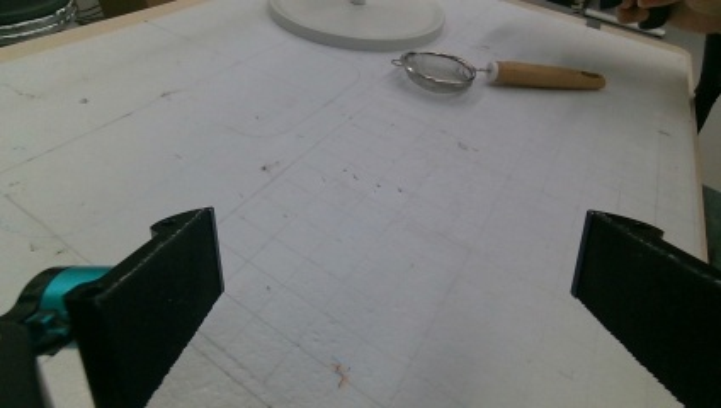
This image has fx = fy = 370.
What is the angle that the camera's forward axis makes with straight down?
About 44 degrees
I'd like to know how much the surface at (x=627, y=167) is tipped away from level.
About 0 degrees
